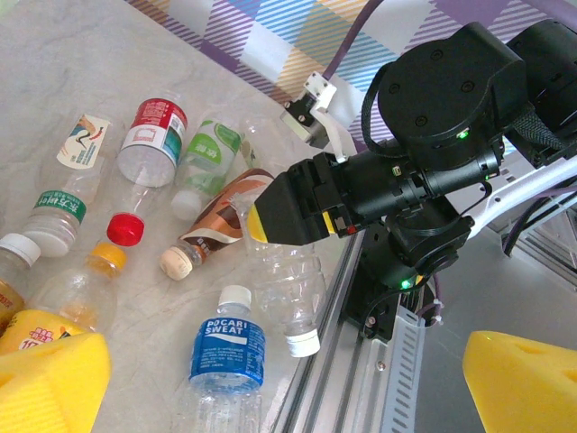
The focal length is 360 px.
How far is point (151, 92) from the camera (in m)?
0.529
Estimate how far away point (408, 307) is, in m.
0.493
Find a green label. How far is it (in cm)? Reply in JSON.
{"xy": [208, 148], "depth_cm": 42.5}
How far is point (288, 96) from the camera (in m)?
0.732
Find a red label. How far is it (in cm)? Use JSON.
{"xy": [151, 135], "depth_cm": 38.8}
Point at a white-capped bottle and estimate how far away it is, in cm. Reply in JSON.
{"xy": [225, 353], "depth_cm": 28.2}
